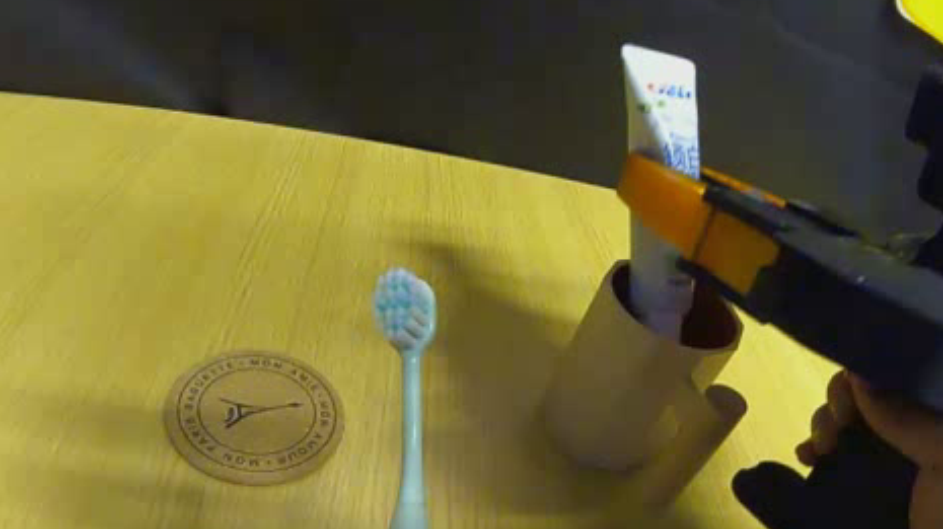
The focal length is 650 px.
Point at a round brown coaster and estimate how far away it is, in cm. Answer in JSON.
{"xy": [254, 418], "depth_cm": 30.3}
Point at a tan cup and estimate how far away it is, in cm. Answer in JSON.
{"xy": [615, 382], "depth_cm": 28.5}
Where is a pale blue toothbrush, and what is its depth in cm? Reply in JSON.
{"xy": [408, 517], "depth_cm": 14.1}
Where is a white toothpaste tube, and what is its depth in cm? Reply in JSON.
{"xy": [664, 142], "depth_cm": 24.9}
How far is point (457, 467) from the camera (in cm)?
30.3
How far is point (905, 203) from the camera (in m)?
0.571
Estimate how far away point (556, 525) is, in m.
0.284
